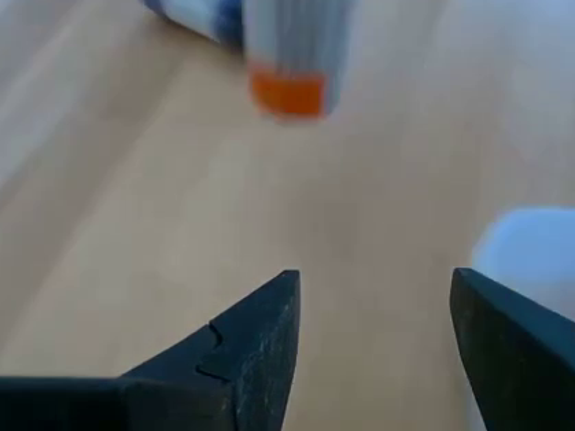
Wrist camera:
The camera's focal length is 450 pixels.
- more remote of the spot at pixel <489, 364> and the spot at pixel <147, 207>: spot at pixel <147, 207>
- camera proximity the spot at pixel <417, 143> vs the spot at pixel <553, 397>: spot at pixel <553, 397>
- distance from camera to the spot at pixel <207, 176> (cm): 24.6
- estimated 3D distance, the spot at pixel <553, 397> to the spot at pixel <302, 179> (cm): 18.8
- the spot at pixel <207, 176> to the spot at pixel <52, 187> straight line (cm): 8.4
